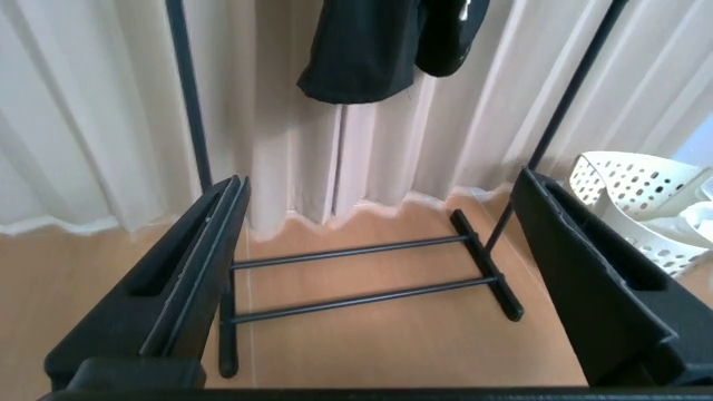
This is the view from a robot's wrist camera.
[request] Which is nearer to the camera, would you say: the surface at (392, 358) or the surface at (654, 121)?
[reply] The surface at (392, 358)
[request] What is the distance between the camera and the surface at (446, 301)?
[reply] 1025 mm
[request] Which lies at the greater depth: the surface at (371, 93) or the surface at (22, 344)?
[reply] The surface at (22, 344)
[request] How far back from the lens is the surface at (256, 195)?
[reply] 1027 mm
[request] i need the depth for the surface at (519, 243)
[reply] 1222 mm
